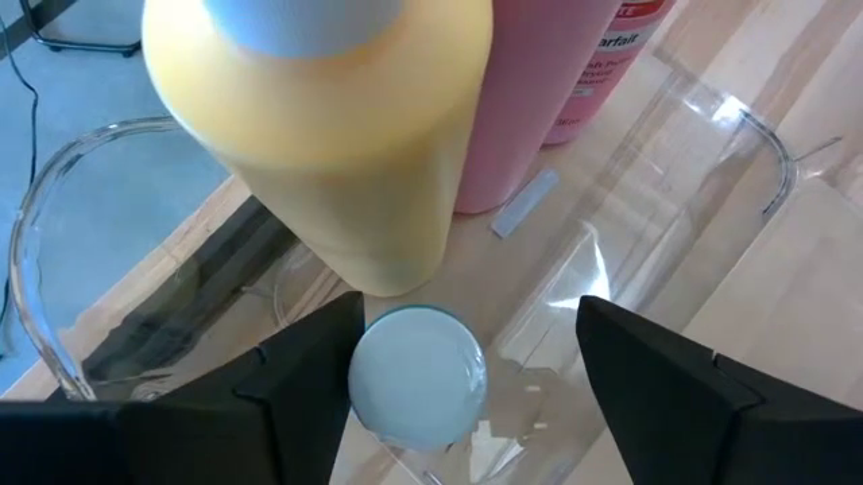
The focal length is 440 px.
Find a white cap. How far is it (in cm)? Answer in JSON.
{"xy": [418, 377], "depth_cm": 8.2}
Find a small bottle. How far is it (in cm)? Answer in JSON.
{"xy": [634, 38], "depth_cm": 12.9}
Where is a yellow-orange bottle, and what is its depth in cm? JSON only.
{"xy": [321, 88], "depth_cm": 5.0}
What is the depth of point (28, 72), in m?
1.144
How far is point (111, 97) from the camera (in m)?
1.134
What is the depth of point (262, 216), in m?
0.182
